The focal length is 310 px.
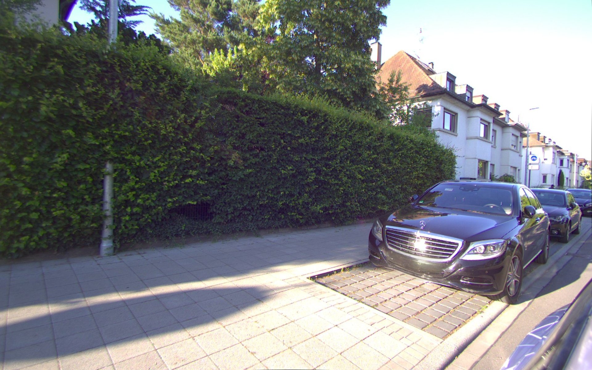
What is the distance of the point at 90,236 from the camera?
4.60 meters

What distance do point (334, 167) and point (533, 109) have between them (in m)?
23.0

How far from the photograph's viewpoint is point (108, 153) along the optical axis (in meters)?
4.57

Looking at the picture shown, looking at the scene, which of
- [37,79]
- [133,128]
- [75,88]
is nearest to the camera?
[37,79]

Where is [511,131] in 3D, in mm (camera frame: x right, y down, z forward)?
(20549, -4525, 28670)

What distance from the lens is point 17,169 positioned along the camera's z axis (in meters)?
3.95

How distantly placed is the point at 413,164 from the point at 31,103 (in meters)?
10.1

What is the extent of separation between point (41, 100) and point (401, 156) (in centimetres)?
906

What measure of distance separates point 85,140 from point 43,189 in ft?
2.72

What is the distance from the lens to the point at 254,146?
6626 mm

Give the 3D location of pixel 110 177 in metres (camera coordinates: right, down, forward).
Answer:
(-2.78, -0.05, 4.67)

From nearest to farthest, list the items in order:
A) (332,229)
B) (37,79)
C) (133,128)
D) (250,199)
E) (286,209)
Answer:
(37,79), (133,128), (250,199), (286,209), (332,229)

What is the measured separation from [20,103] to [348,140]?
606 cm

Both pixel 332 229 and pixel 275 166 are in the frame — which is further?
pixel 332 229

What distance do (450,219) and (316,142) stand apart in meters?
3.71

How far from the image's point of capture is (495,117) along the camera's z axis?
1029 inches

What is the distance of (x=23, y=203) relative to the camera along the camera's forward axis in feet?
13.2

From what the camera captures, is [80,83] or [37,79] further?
[80,83]

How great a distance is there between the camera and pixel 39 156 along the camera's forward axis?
4049mm

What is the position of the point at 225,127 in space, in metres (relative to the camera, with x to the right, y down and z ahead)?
(-1.58, -1.22, 7.25)

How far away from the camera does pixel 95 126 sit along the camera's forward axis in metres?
4.49

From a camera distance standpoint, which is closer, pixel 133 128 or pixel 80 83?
pixel 80 83

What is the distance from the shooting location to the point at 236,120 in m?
5.97
